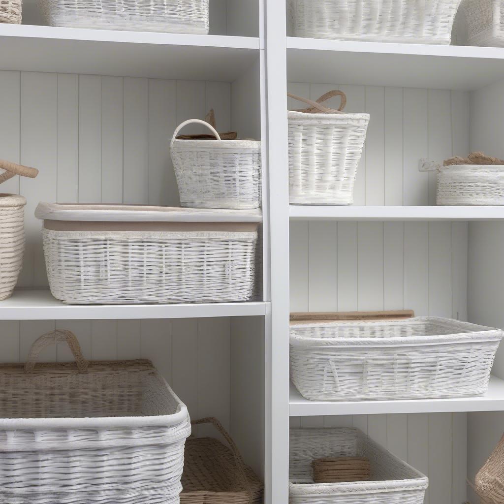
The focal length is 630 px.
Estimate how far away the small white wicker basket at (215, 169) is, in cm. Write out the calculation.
Edge pixels: (171, 159), (261, 159)
Physical size ~ 20.9 cm
Size in the image = 261 - 171 = 90 px
Depth = focal length * physical size / size in the image = 630 * 20.9 / 90 = 146.3 cm
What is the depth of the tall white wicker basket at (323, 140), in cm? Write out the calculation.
Edge pixels: (329, 91), (329, 205)
Physical size ~ 27.6 cm
Size in the image = 205 - 91 = 114 px
Depth = focal length * physical size / size in the image = 630 * 27.6 / 114 = 152.5 cm
